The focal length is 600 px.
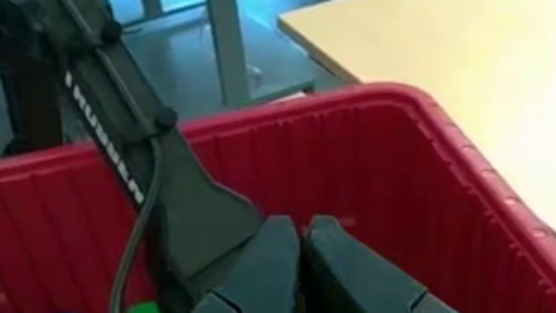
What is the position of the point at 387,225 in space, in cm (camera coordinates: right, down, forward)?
(9.6, 6.0, 53.5)

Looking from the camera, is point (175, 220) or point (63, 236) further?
point (63, 236)

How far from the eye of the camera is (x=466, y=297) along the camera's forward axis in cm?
43.3

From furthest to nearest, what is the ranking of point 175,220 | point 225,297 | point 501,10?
point 501,10 → point 175,220 → point 225,297

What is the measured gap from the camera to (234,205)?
348 mm

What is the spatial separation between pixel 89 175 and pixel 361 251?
395mm

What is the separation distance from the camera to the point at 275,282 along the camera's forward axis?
0.256 feet

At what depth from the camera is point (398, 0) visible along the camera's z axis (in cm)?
111.5

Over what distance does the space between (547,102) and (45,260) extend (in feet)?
2.114

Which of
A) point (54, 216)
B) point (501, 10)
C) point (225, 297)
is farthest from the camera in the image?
point (501, 10)

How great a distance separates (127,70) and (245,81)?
2.041 metres

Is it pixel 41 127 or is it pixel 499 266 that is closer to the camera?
pixel 499 266

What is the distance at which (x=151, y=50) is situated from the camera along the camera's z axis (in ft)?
9.646

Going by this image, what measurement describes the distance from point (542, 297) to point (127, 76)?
274 mm

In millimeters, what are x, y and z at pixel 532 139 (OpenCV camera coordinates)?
(308, -22, 738)

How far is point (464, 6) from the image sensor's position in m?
1.061

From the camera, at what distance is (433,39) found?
975 mm

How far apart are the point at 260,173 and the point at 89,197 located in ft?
0.457

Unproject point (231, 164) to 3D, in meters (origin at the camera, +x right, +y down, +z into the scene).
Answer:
(-0.039, 0.006, 0.491)

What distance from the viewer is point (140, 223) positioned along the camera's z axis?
0.330 meters

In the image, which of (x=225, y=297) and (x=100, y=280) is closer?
(x=225, y=297)

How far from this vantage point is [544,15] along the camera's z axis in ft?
3.271

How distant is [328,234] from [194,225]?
0.245 m
